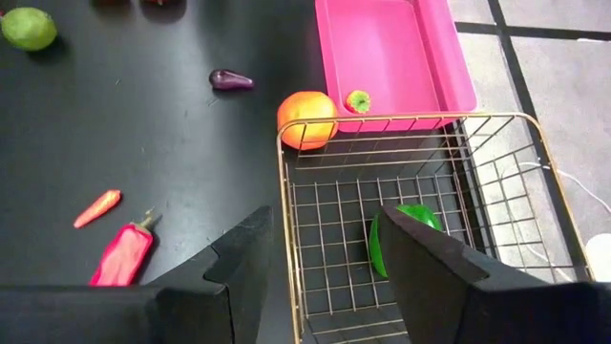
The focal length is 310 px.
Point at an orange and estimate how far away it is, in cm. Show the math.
Pixel: (308, 104)
Endpoints: (307, 91), (307, 149)
Apparent span = 149 - 91 = 58 px
Real span ≈ 6.9 cm
Distance = focal length · real span / apparent span = 310 · 6.9 / 58 = 36.9 cm
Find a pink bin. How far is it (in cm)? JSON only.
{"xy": [393, 57], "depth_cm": 48.3}
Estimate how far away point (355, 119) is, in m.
0.295
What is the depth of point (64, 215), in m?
0.345
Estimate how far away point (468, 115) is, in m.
0.316
